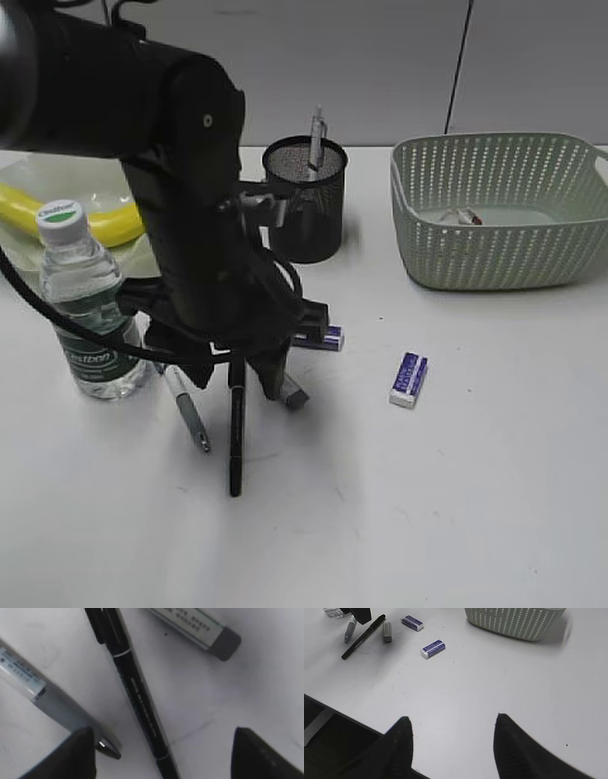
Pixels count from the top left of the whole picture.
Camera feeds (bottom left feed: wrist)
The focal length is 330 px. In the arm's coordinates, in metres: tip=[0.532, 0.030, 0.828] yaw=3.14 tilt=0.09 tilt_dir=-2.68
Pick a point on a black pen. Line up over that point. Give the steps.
Black pen: at (125, 666)
Where the gripper would land: (152, 688)
Error right in the image ≈ -0.014 m
Error up in the image ≈ 0.015 m
Image right, in the arm's axes = (cos(yaw), sin(yaw)) = (cos(3.14), sin(3.14)) = (-1.000, 0.002)
Image up, in the arm's axes = (-sin(yaw), cos(yaw)) = (-0.002, -1.000)
Move = error right × image right + error up × image up = -0.014 × (-1.000, 0.002) + 0.015 × (-0.002, -1.000) = (0.014, -0.015) m
Goal = tip + move = (0.532, 0.030) + (0.014, -0.015) = (0.546, 0.015) m
Distance to move = √(0.014² + (-0.015)²) = 0.021 m
Lined up to begin with (within 0.02 m)? 0.021 ≥ 0.02, so no
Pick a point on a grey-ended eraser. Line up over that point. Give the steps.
Grey-ended eraser: at (179, 611)
Where the gripper would land: (152, 688)
Error right in the image ≈ 0.013 m
Error up in the image ≈ 0.042 m
Image right, in the arm's axes = (cos(yaw), sin(yaw)) = (cos(3.14), sin(3.14)) = (-1.000, 0.002)
Image up, in the arm's axes = (-sin(yaw), cos(yaw)) = (-0.002, -1.000)
Move = error right × image right + error up × image up = 0.013 × (-1.000, 0.002) + 0.042 × (-0.002, -1.000) = (-0.013, -0.042) m
Goal = tip + move = (0.532, 0.030) + (-0.013, -0.042) = (0.519, -0.012) m
Distance to move = √((-0.013)² + (-0.042)²) = 0.044 m
Lined up to begin with (within 0.02 m)? 0.044 ≥ 0.02, so no
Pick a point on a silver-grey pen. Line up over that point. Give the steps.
Silver-grey pen: at (22, 682)
Where the gripper would land: (152, 688)
Error right in the image ≈ -0.065 m
Error up in the image ≈ 0.006 m
Image right, in the arm's axes = (cos(yaw), sin(yaw)) = (cos(3.14), sin(3.14)) = (-1.000, 0.002)
Image up, in the arm's axes = (-sin(yaw), cos(yaw)) = (-0.002, -1.000)
Move = error right × image right + error up × image up = -0.065 × (-1.000, 0.002) + 0.006 × (-0.002, -1.000) = (0.065, -0.006) m
Goal = tip + move = (0.532, 0.030) + (0.065, -0.006) = (0.597, 0.024) m
Distance to move = √(0.065² + (-0.006)²) = 0.065 m
Lined up to begin with (within 0.02 m)? 0.065 ≥ 0.02, so no
